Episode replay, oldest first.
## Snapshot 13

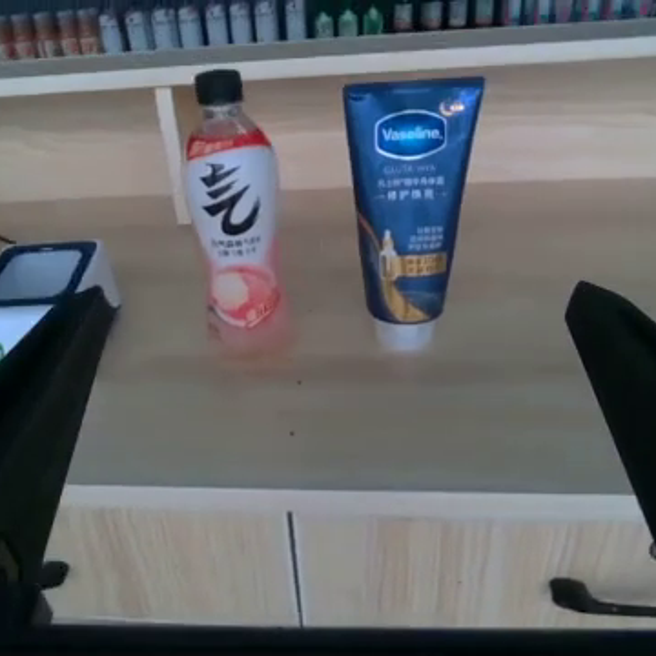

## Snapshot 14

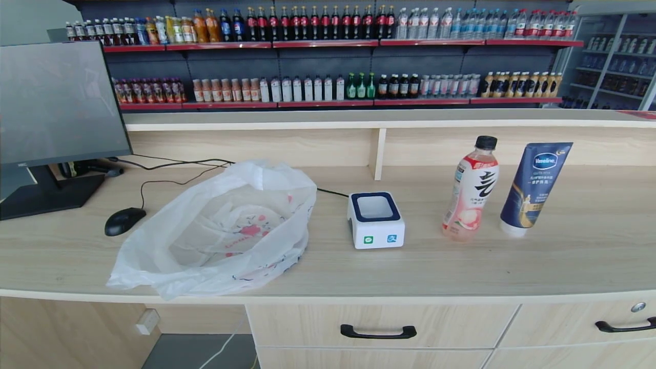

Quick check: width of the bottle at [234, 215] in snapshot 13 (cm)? 6 centimetres
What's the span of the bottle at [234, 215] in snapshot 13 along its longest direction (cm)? 17 centimetres
